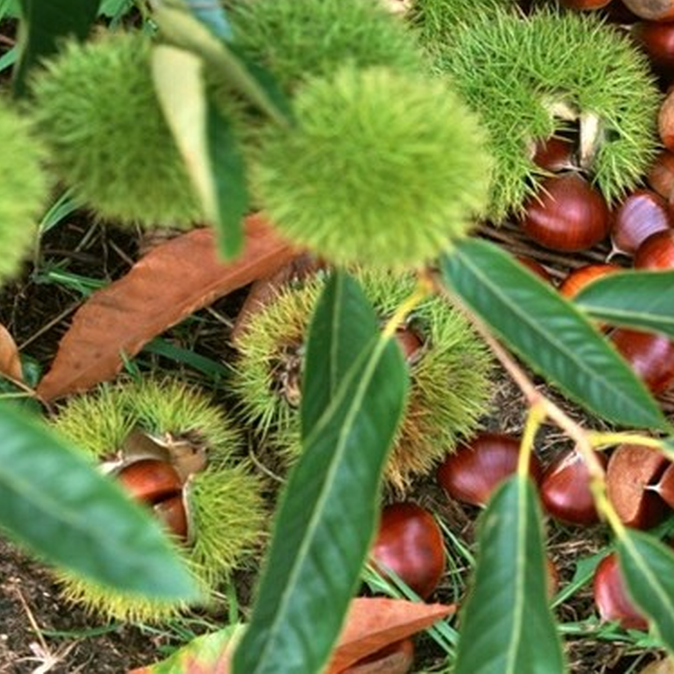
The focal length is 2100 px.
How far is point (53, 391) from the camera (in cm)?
67.8
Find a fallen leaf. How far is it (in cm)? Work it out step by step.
Position in the image: (155, 301)
Endpoints: (38, 388), (273, 229)
Apparent size = sqrt((273 - 38)**2 + (388 - 229)**2) = 284 px
Physical size ~ 8.9 cm
Depth = focal length * physical size / apparent size = 2100 * 8.9 / 284 = 65.8 cm
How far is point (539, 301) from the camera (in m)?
0.495
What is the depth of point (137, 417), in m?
0.665
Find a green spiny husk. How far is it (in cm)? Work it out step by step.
Position in the image: (431, 375)
Endpoints: (238, 355), (491, 391)
Apparent size = sqrt((491 - 238)**2 + (391 - 355)**2) = 256 px
Physical size ~ 8.1 cm
Depth = focal length * physical size / apparent size = 2100 * 8.1 / 256 = 66.4 cm
